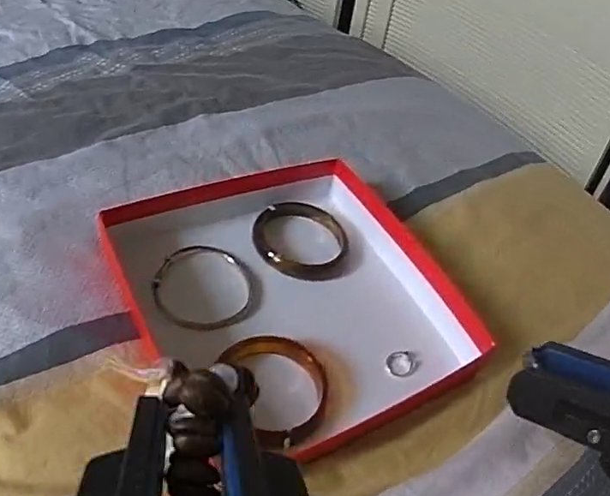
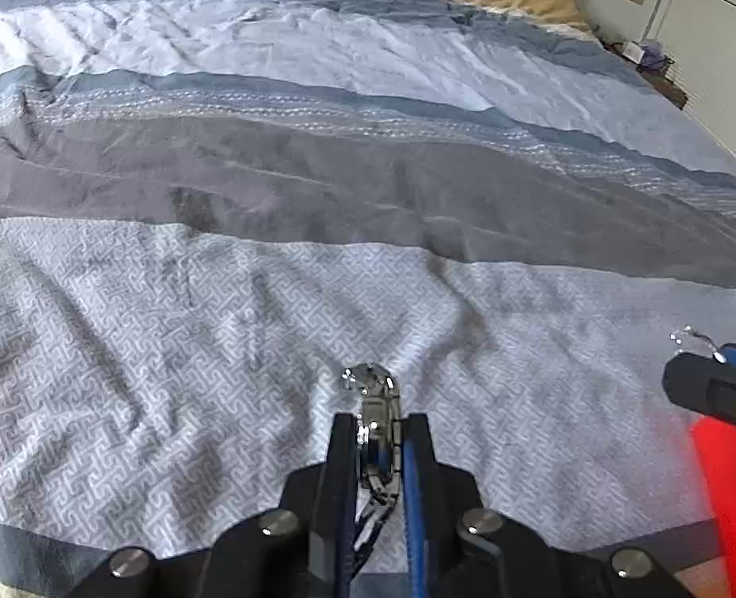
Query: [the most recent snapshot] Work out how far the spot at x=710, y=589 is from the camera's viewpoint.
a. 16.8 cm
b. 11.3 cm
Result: a. 16.8 cm
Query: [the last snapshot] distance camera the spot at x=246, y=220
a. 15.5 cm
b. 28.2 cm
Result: b. 28.2 cm
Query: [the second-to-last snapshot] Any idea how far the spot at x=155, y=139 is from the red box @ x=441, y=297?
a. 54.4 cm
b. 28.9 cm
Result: b. 28.9 cm
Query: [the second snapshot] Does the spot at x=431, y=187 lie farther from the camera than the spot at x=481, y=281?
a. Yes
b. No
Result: a. Yes
